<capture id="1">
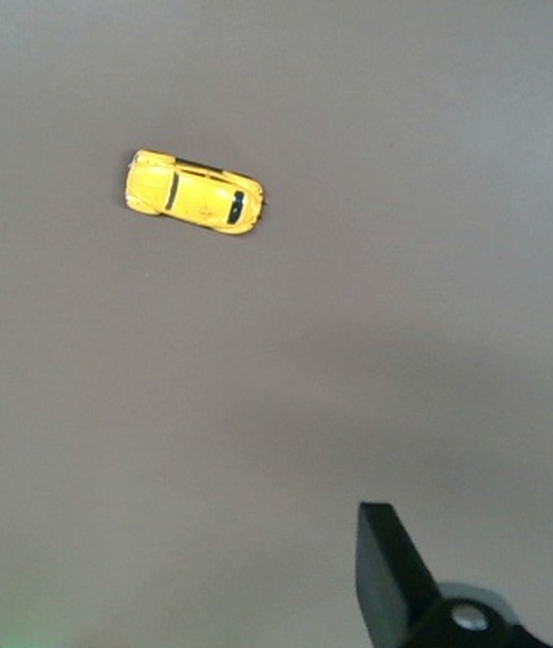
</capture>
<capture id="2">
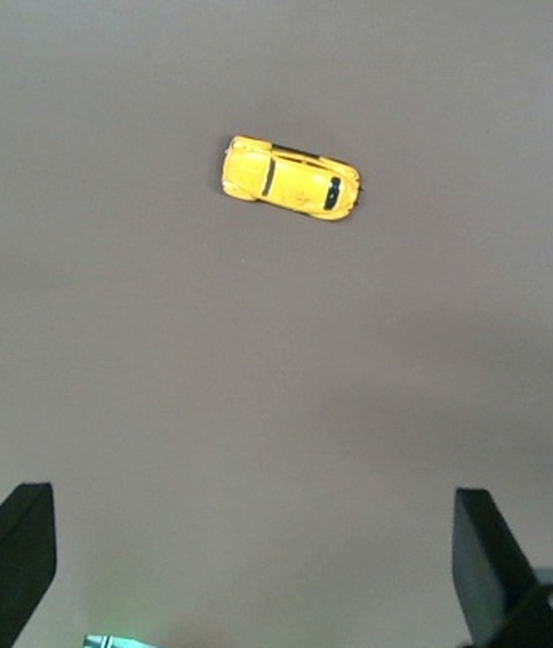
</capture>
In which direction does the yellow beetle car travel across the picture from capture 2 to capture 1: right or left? Left.
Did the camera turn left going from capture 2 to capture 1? No.
